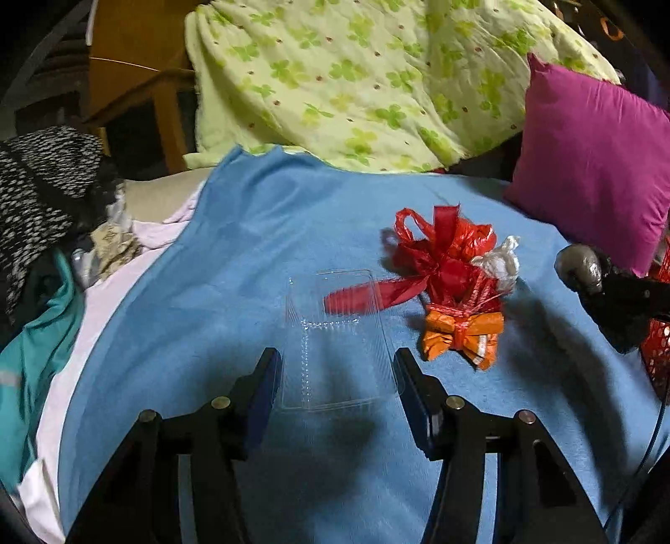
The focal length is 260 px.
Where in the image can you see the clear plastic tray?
(335,339)

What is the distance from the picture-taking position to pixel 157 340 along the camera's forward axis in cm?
22.6

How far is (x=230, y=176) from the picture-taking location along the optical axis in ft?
1.521

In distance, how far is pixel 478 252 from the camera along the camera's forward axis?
25.4 centimetres

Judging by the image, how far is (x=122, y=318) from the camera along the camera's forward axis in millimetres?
255

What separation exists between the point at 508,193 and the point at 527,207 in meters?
0.073

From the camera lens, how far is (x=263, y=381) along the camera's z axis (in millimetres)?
92

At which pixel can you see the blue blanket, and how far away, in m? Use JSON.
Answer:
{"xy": [209, 267], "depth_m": 0.319}

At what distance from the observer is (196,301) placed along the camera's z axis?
0.867 ft

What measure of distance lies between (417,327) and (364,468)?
13.0 centimetres

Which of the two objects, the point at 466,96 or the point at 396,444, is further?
the point at 466,96

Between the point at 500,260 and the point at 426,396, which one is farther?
the point at 500,260

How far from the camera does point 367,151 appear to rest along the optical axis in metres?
0.686

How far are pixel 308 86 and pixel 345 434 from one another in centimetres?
92.2

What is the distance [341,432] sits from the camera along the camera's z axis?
0.159 meters

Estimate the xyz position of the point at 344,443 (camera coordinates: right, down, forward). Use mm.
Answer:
(7, 106, 152)

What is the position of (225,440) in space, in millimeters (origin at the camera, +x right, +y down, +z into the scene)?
(-33, 46, 62)

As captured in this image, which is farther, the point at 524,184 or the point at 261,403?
the point at 524,184

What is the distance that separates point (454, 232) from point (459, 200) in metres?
0.288
